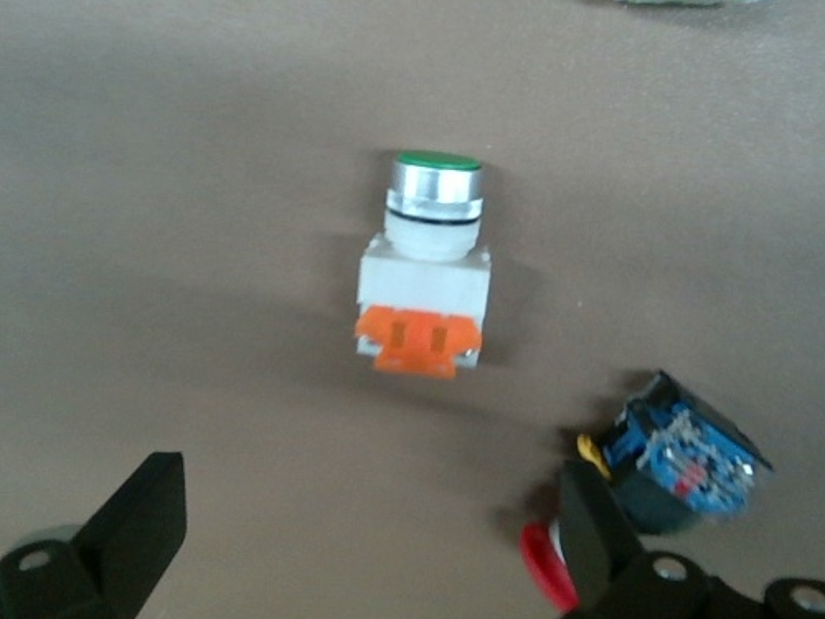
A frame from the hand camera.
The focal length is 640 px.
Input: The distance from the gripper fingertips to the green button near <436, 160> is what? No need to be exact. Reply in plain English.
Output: The green button near <436, 160> is located 9 centimetres from the end effector's fingertips.
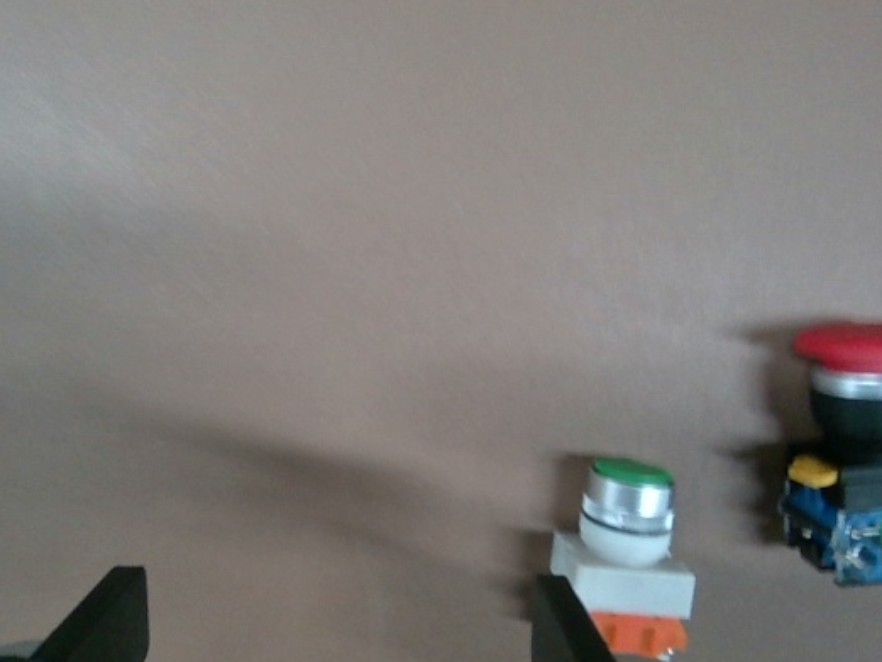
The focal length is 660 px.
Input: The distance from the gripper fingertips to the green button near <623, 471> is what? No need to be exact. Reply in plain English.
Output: The green button near <623, 471> is located 10 centimetres from the end effector's fingertips.
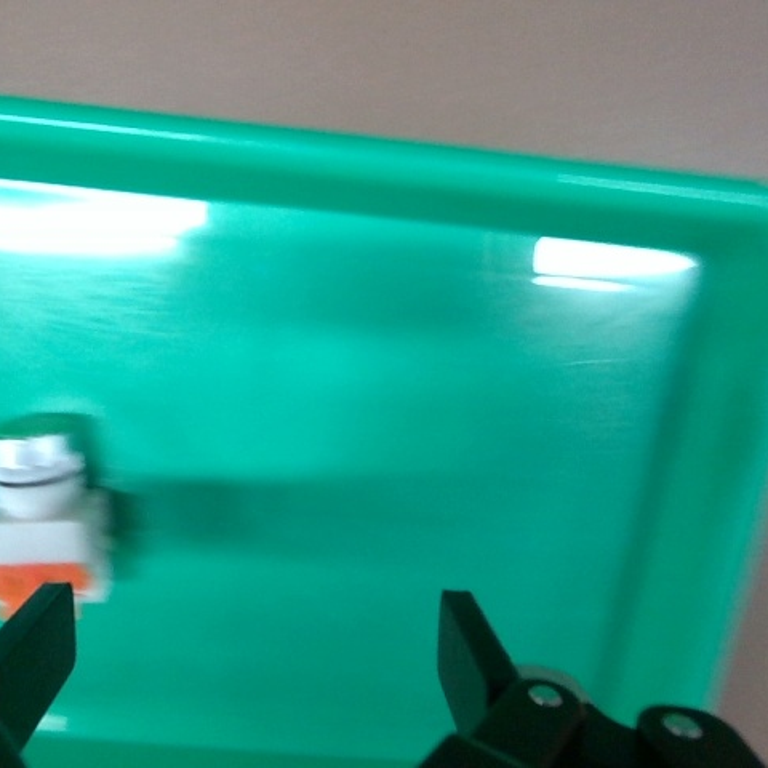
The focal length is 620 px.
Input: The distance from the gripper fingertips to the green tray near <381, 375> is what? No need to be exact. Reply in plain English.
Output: The green tray near <381, 375> is located 9 centimetres from the end effector's fingertips.
